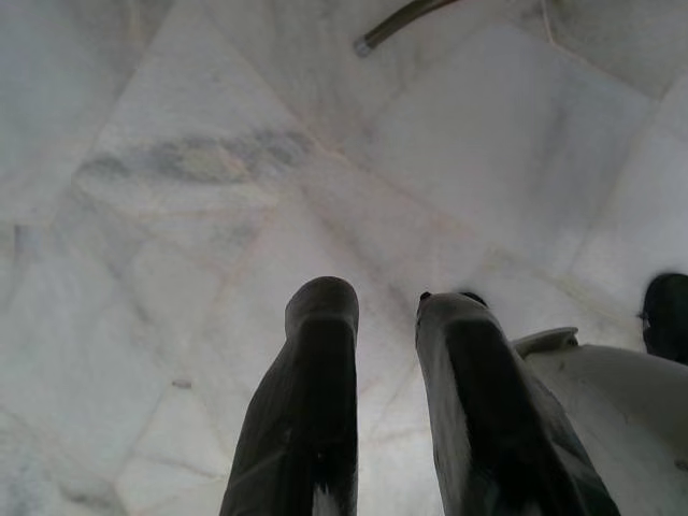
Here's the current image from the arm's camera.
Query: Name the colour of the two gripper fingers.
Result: Black or dark grey
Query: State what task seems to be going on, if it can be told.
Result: No clear task can be told; the gripper is just held open above the floor.
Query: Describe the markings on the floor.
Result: Grey, marble-like veining and patches
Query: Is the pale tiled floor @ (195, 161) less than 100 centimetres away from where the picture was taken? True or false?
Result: true
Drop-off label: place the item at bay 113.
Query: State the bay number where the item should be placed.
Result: The item should be placed at bay 113.
